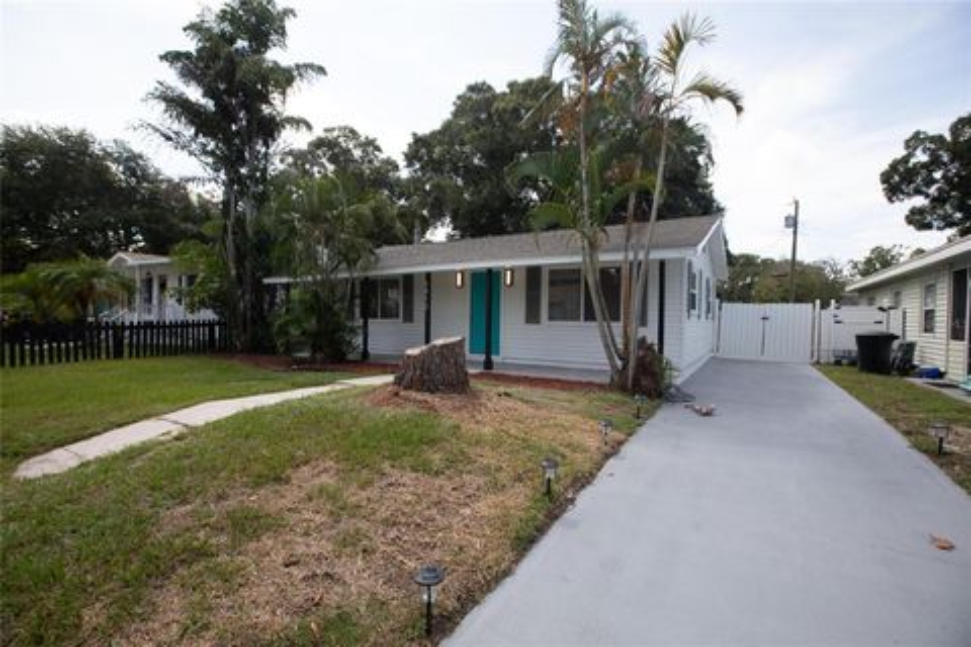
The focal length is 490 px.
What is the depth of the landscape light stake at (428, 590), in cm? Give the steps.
Endpoints: (438, 565), (425, 635)
Real size ≈ 30.3 cm
Size in the image = sqrt((438 - 425)^2 + (635 - 565)^2) = 71 px
Depth = focal length * real size / size in the image = 490 * 30.3 / 71 = 209.1 cm
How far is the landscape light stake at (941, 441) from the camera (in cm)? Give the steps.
Endpoints: (934, 423), (944, 453)
Real size ≈ 31.2 cm
Size in the image = sqrt((944 - 934)^2 + (453 - 423)^2) = 32 px
Depth = focal length * real size / size in the image = 490 * 31.2 / 32 = 477.8 cm
